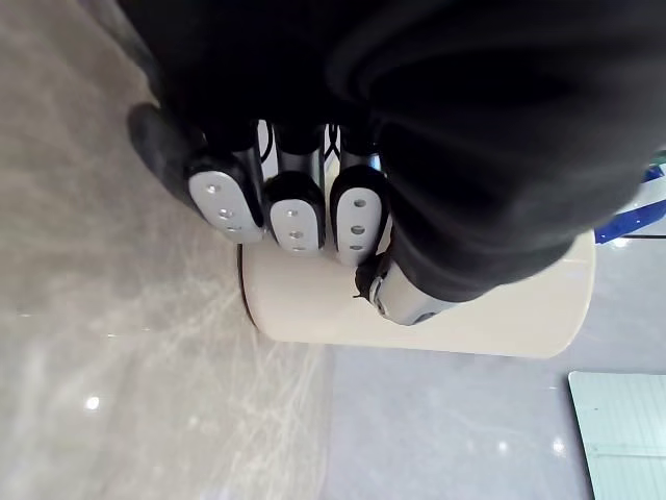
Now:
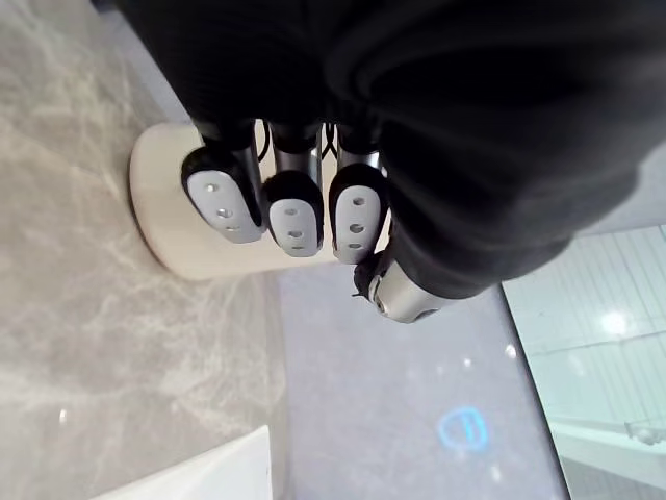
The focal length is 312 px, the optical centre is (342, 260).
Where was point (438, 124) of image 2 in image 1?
on the gripper
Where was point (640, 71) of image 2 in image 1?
on the gripper
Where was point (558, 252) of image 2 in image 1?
on the gripper
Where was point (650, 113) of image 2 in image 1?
on the gripper
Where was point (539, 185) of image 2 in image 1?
on the gripper
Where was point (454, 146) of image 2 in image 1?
on the gripper
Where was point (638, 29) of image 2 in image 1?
on the gripper
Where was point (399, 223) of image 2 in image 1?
on the gripper
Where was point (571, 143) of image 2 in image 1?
on the gripper
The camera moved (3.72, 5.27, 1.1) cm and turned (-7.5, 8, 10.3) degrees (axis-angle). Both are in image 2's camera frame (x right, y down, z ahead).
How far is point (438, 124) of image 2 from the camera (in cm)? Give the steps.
In image 1: it moves with the camera, so can't triangulate
Estimated depth ≈ 4.8 cm
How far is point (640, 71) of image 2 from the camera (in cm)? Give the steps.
In image 1: it moves with the camera, so can't triangulate
Estimated depth ≈ 3.4 cm
